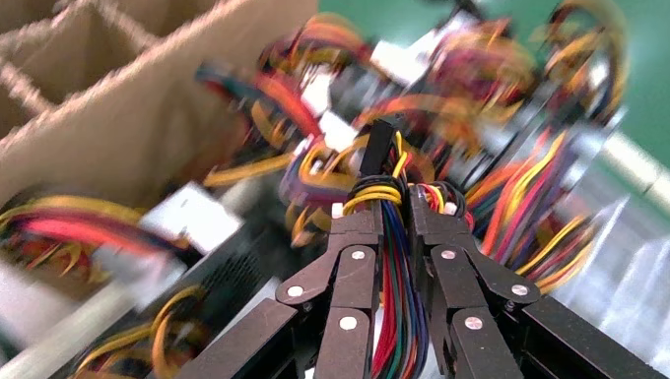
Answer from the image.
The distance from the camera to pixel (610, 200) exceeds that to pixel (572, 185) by 16 centimetres.
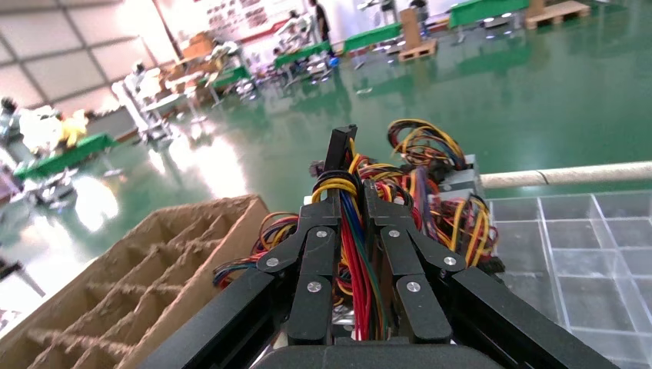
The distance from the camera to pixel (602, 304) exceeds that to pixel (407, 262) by 32 centimetres.
